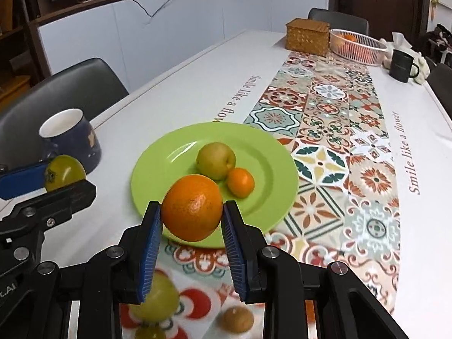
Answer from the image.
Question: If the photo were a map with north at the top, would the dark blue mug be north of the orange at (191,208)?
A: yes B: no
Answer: A

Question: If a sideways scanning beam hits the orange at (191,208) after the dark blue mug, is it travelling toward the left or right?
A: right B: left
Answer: A

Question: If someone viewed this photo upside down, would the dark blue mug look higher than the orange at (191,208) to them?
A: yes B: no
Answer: B

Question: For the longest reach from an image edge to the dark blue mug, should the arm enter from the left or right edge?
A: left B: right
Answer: B

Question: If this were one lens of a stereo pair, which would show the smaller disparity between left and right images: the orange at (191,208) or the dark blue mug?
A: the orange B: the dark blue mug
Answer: B

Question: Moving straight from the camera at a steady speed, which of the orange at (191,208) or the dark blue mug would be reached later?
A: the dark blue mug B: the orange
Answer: A

